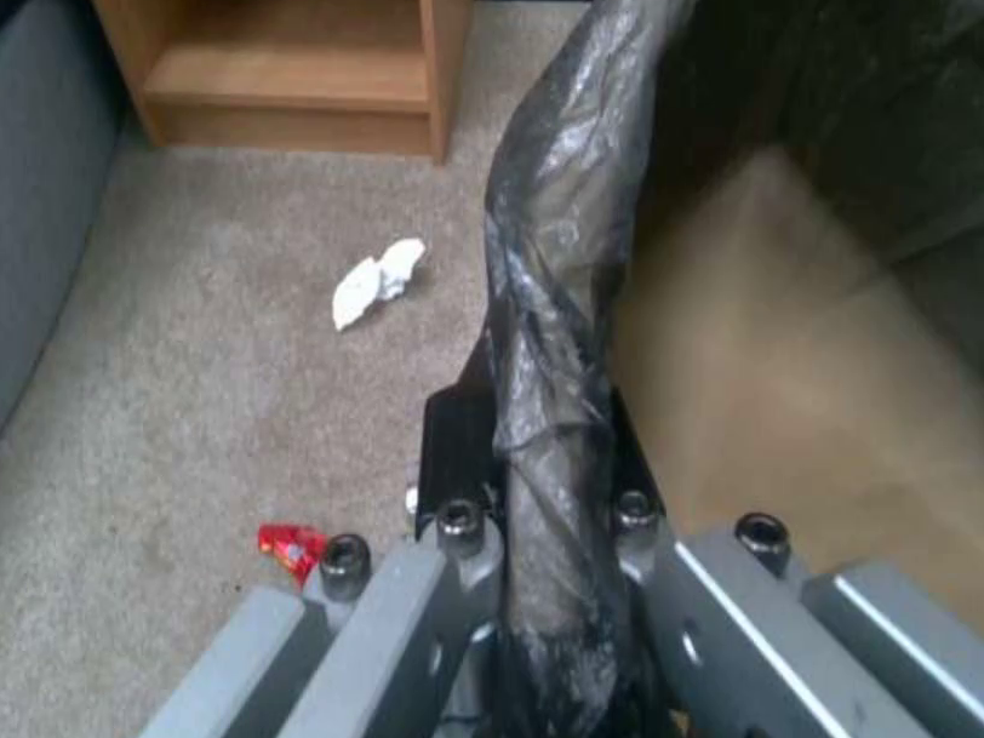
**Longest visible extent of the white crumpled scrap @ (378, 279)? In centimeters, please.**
11.3 cm.

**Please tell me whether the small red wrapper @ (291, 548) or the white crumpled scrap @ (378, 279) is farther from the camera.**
The white crumpled scrap.

